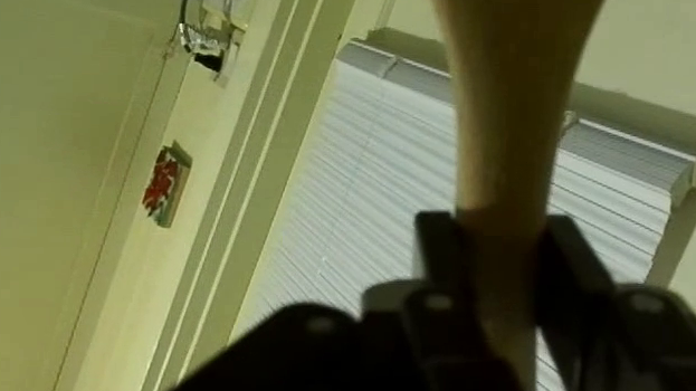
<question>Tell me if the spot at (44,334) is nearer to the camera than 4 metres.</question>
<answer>Yes</answer>
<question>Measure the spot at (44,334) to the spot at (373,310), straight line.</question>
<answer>1.72 metres</answer>
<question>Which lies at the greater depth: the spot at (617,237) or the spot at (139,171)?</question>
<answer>The spot at (139,171)</answer>
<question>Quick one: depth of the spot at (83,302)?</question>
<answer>1.75 metres</answer>
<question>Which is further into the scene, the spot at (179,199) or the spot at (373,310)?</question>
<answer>The spot at (179,199)</answer>
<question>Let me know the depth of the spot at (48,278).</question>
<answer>1.66 metres</answer>
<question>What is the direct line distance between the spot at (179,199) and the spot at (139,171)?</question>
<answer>0.20 metres</answer>
